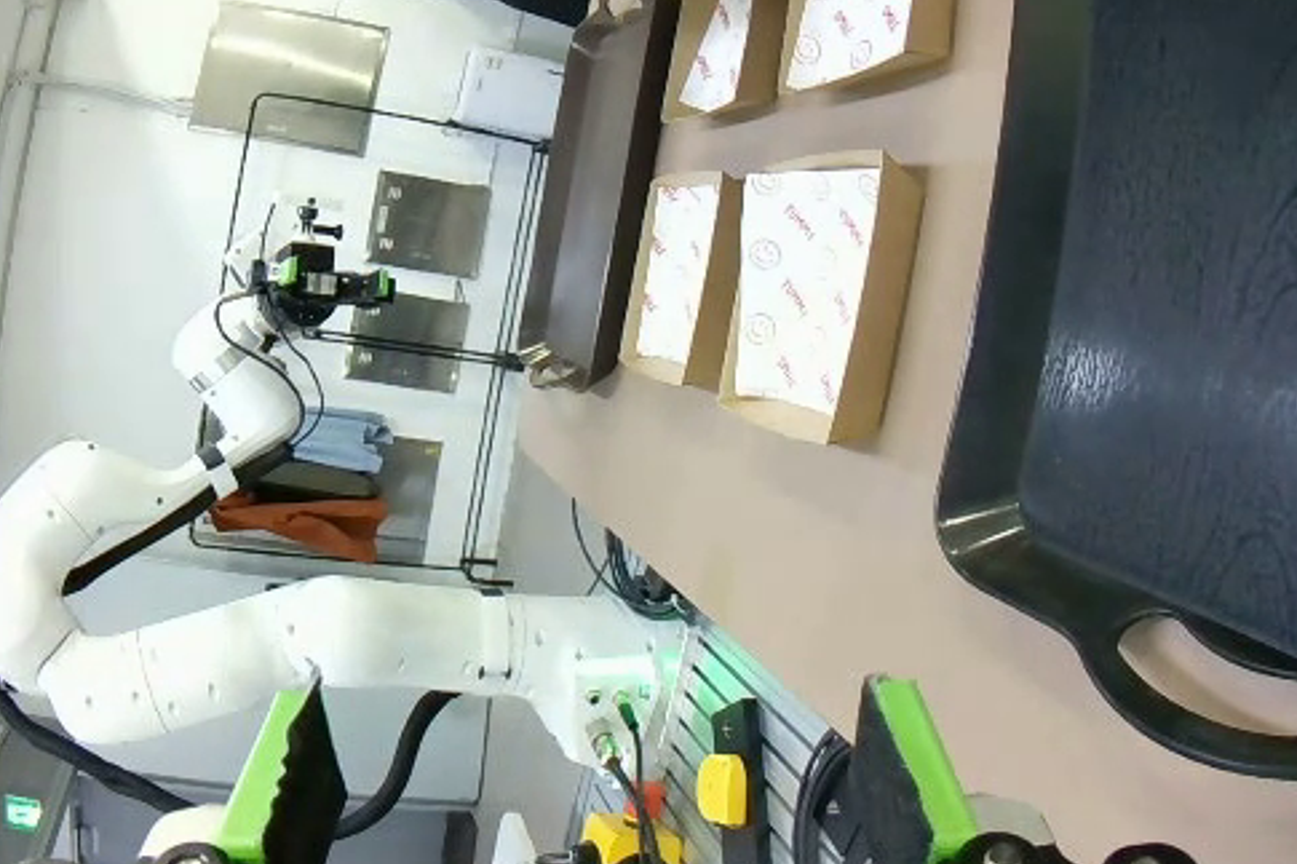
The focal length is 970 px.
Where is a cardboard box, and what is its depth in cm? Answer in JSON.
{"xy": [851, 383], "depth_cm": 45.6}
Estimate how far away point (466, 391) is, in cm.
441.6
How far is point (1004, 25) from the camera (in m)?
0.39
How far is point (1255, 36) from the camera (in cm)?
24.8
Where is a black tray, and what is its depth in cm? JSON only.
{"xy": [1191, 432], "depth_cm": 27.5}
